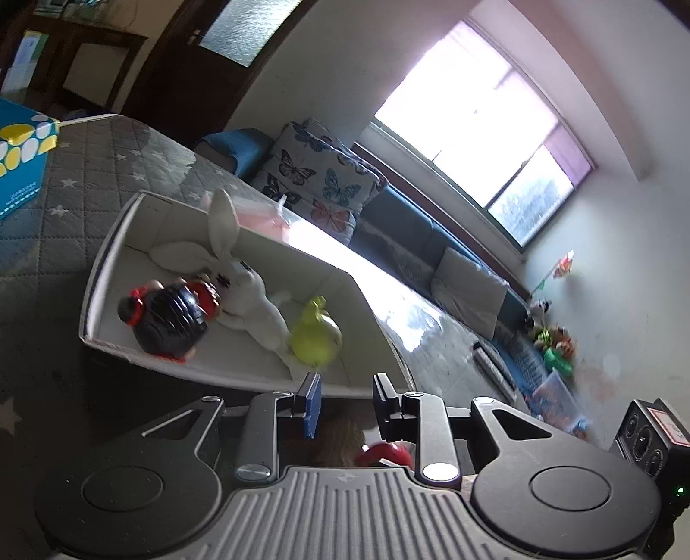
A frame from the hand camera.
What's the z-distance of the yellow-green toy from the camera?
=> Around 28.4 centimeters.
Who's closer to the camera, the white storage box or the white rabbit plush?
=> It looks like the white storage box is nearer.
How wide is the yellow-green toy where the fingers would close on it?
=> Something like 4.9 centimeters.
